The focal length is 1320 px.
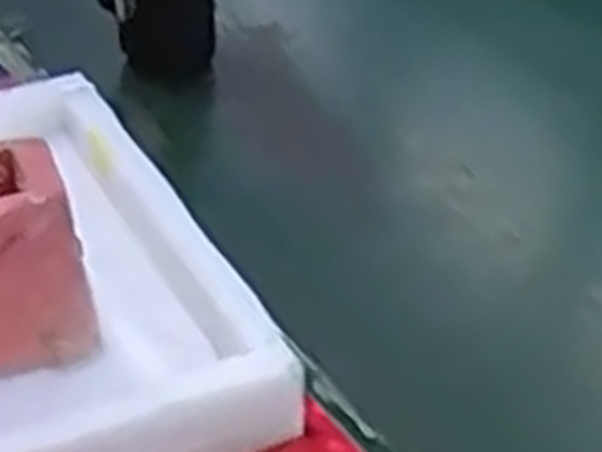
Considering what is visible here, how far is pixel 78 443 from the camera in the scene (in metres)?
0.569

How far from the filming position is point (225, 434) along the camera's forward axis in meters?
0.601

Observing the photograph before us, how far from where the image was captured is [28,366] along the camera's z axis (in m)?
0.625

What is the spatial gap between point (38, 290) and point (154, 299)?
6.3cm

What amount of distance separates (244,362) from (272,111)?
1.087ft

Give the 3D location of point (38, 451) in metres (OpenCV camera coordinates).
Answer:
(-0.113, 0.098, 0.565)

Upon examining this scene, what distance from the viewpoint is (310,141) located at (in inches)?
35.47

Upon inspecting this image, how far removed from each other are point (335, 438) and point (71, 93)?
11.65 inches

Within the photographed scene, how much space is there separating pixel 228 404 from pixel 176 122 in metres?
0.320

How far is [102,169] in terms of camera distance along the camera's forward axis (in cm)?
71.0

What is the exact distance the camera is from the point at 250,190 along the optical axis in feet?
2.774

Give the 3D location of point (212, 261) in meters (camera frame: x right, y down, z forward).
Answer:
(-0.043, 0.017, 0.645)

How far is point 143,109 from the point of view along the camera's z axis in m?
0.870

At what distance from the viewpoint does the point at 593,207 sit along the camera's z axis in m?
1.219

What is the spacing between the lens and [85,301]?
2.044 feet

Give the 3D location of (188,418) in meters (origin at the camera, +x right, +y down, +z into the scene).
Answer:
(-0.050, 0.085, 0.589)
